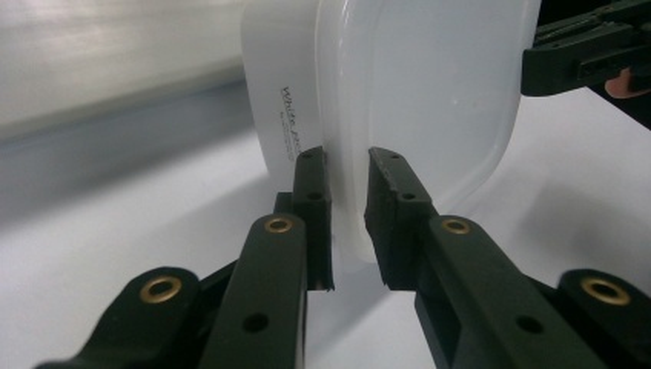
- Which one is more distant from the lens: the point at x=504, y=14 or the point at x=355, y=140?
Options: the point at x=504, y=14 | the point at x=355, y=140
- the point at x=504, y=14
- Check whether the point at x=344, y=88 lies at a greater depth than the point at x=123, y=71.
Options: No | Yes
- No
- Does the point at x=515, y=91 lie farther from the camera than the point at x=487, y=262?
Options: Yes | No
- Yes
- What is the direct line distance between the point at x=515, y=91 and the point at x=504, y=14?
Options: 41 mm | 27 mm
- 41 mm
